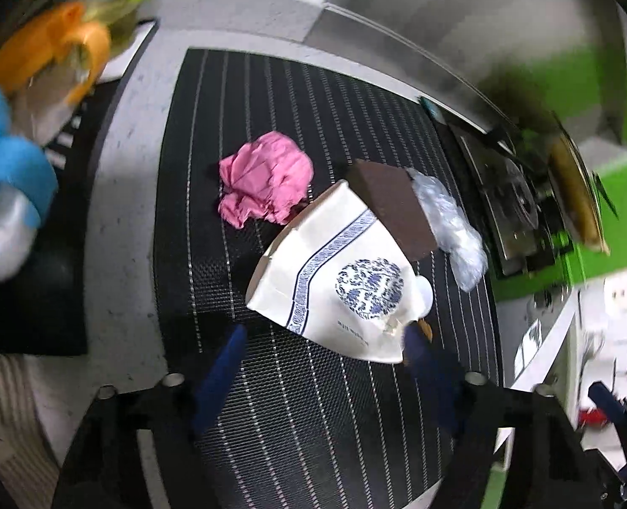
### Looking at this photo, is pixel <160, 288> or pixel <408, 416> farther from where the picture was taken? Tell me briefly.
Pixel <408, 416> is the more distant one.

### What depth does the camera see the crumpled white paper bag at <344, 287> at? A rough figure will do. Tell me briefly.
15 cm from the camera.

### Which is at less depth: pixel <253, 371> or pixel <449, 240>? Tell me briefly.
The nearer one is pixel <253, 371>.

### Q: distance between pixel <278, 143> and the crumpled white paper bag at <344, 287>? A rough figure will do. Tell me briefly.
Estimated: 9 cm.

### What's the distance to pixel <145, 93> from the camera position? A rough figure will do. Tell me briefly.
Depth: 14 cm.

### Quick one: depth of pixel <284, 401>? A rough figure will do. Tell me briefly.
It's about 13 cm away.

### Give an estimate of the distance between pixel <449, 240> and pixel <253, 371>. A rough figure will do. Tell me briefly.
17 cm or so.

